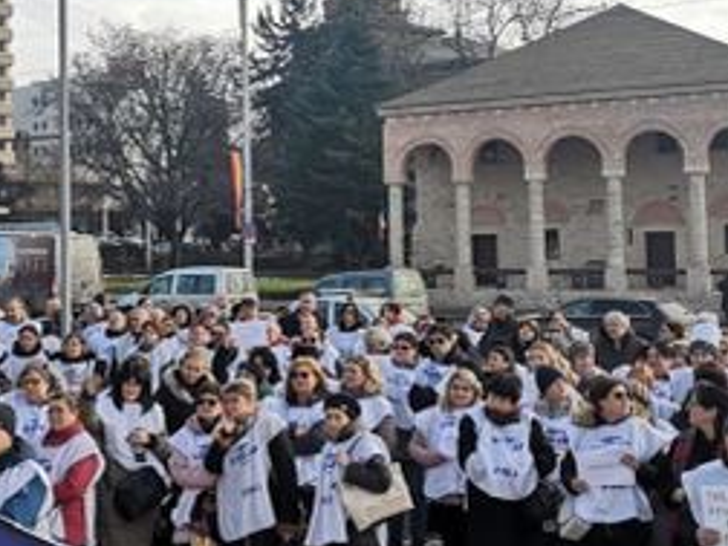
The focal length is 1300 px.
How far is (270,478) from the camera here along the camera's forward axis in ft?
25.9

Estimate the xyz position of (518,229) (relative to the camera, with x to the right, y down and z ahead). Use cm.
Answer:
(630, -179, 5449)

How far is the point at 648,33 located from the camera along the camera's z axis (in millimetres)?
52706

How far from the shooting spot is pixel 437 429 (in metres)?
9.43

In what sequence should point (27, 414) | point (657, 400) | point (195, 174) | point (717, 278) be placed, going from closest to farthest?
point (27, 414) → point (657, 400) → point (717, 278) → point (195, 174)

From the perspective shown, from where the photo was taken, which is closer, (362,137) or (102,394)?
(102,394)

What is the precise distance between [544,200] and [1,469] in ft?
158

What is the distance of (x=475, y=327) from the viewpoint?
16.6 metres

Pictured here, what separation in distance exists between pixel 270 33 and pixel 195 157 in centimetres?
950

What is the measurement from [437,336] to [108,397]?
14.9ft

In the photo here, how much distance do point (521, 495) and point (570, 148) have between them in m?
46.4

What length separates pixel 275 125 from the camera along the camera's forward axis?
221 ft

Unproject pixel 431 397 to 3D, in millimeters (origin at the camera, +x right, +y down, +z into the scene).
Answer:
(617, 1148, 12153)

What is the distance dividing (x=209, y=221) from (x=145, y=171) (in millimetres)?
4382

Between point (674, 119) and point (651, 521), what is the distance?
42301 millimetres

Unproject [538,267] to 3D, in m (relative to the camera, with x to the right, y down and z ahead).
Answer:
(6.68, -0.22, 51.14)

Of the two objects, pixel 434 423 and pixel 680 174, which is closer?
pixel 434 423

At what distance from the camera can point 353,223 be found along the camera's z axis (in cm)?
5878

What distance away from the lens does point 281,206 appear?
194ft

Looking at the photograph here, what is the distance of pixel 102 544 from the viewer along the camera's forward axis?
818 centimetres

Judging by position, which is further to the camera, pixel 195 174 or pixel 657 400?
pixel 195 174

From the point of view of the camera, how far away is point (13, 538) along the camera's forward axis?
5.17 meters

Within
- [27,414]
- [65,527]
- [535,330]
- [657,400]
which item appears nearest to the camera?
[65,527]
